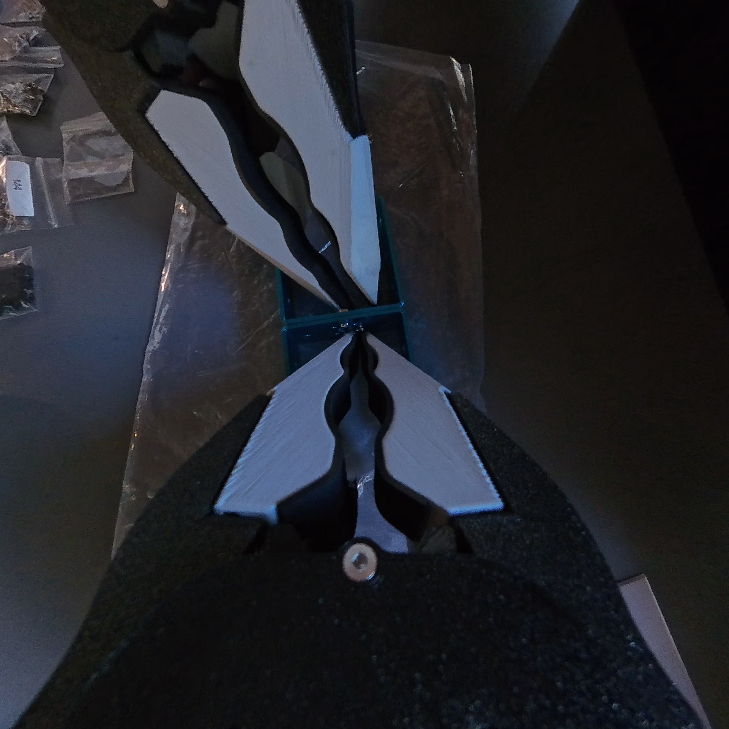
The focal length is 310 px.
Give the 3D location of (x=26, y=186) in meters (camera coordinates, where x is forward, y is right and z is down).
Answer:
(0.172, -0.190, -0.100)

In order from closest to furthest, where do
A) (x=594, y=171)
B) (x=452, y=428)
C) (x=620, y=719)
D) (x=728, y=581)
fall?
(x=620, y=719)
(x=452, y=428)
(x=728, y=581)
(x=594, y=171)

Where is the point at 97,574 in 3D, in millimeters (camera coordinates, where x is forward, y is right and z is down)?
(140, -123, 96)

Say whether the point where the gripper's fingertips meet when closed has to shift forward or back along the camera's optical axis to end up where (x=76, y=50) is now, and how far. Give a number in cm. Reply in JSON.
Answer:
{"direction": "back", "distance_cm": 5.5}

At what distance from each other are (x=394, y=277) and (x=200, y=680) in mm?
138

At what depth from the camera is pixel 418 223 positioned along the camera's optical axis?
174 mm

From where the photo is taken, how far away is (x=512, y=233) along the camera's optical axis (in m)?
0.172

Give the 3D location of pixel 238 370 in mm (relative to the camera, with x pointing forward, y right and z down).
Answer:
(159, -66, 3)

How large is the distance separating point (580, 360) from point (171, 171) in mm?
202

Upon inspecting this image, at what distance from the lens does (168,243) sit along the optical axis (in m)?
0.173

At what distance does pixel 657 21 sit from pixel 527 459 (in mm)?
279

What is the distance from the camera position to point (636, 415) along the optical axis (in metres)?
0.152

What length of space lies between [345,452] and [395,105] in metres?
0.210

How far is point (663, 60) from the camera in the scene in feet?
0.585

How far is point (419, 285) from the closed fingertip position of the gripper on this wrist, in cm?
4.4

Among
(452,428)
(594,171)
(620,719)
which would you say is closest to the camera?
(620,719)

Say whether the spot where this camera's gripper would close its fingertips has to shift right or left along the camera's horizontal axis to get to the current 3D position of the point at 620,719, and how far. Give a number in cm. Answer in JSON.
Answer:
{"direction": "right", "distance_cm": 3.1}

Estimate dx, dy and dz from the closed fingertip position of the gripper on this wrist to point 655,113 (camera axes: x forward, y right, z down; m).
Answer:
(0.034, 0.177, -0.139)

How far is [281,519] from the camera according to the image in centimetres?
6.3

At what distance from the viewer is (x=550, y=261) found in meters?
0.169

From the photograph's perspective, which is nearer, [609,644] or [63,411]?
[609,644]

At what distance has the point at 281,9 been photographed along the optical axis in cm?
8.3

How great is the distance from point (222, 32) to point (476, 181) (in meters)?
0.136

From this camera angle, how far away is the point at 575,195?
17.6cm

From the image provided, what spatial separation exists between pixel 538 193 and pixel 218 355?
0.202m

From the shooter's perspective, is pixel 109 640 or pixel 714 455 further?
pixel 714 455

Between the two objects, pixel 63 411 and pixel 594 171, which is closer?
pixel 63 411
